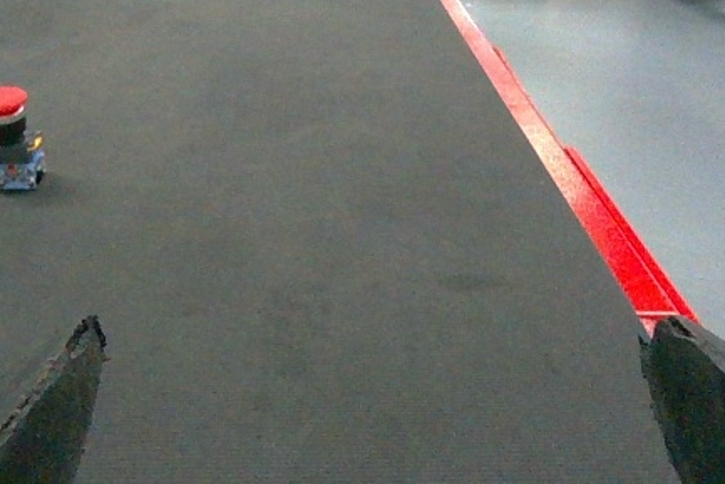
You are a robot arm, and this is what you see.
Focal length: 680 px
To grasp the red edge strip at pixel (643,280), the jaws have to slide right.
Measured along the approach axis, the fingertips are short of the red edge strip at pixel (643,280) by 291 mm.
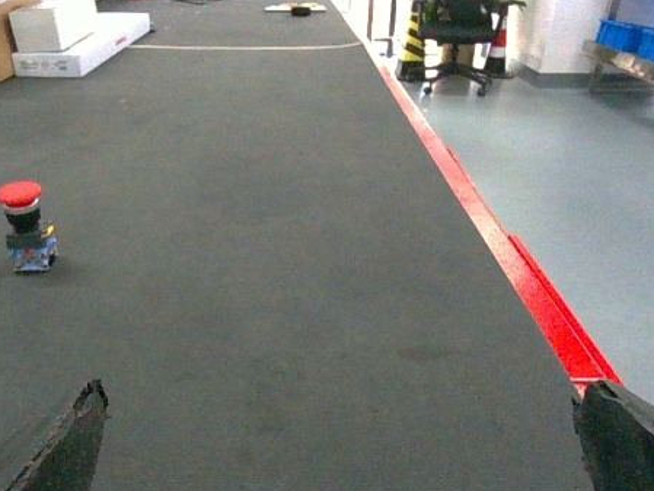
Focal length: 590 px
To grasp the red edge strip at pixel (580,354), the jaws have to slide right.
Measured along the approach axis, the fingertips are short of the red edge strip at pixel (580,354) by 284 mm.
